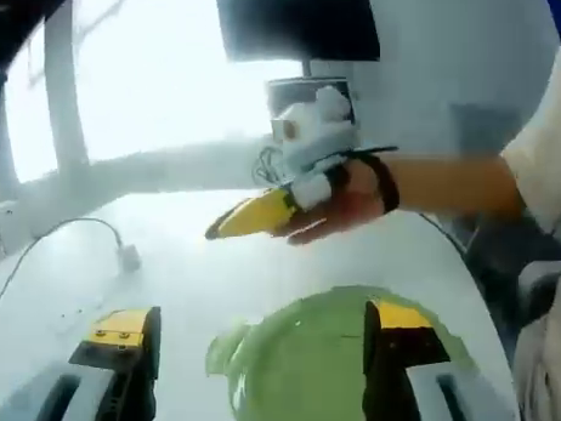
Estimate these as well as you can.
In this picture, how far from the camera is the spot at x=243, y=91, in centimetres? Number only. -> 122.5
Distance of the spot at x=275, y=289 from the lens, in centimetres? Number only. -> 36.4
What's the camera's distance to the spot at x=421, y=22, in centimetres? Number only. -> 79.1
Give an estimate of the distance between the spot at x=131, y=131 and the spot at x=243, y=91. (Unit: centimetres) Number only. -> 84.0
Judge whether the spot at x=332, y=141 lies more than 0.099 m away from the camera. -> yes
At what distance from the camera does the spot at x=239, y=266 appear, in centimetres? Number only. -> 43.3
